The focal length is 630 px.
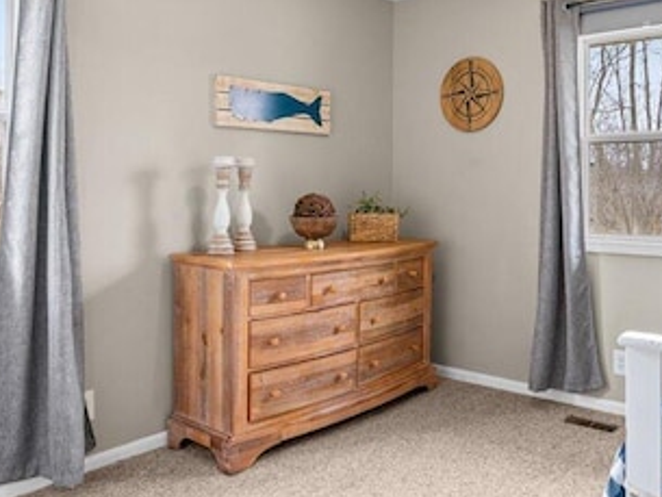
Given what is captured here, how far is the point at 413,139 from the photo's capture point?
390cm

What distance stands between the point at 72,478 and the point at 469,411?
1.76m

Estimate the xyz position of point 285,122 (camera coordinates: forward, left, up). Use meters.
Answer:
(3.42, 0.23, 0.68)

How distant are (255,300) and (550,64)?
74.7 inches

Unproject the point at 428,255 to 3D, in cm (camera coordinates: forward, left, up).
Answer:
(351, -56, -3)

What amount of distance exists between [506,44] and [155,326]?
2318mm

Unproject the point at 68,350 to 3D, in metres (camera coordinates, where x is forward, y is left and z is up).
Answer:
(2.60, 0.93, -0.36)

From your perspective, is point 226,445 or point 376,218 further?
point 376,218

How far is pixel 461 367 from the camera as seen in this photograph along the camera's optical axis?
3.77 m

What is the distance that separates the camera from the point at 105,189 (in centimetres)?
283

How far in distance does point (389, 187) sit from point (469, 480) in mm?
2022

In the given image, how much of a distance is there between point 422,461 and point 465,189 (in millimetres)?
1599

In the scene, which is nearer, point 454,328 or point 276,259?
point 276,259

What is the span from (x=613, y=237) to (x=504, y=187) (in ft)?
2.25

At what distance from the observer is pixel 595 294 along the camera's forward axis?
3.13 metres

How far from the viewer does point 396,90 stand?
3.98 metres

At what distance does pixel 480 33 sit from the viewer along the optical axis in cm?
348

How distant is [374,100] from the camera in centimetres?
389

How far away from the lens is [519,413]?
3181 millimetres

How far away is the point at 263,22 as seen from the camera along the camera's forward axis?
10.8 feet
